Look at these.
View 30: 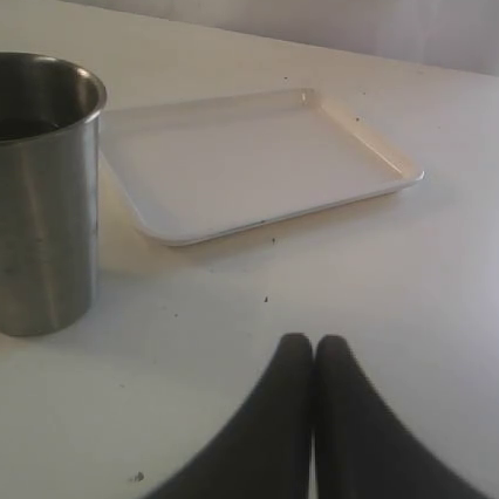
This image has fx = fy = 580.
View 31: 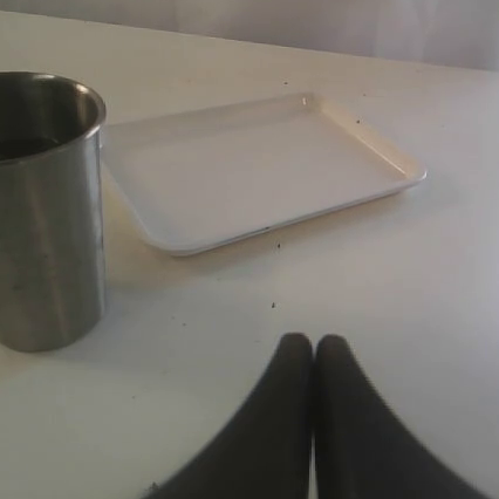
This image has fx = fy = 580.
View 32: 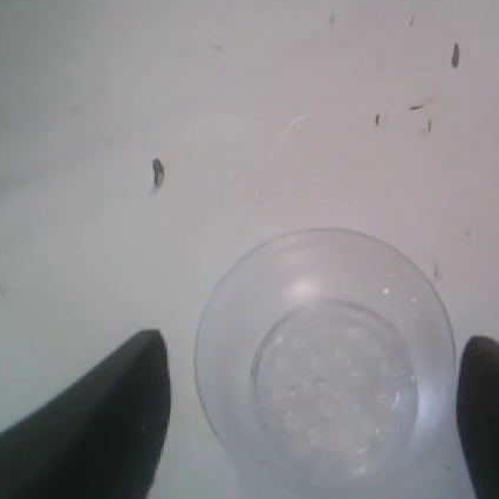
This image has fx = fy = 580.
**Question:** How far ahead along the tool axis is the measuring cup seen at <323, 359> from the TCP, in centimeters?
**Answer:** ~7.8 centimeters

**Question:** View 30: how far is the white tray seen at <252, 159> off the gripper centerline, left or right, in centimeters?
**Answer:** 4.3 centimeters to the left

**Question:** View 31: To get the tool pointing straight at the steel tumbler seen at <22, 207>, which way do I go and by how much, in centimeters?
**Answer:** 11.9 centimeters to the left / 0.1 centimeters up

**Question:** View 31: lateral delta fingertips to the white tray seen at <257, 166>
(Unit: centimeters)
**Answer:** 4.0 centimeters to the left

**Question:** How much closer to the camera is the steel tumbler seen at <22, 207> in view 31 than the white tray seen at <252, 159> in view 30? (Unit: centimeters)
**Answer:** 23.4 centimeters

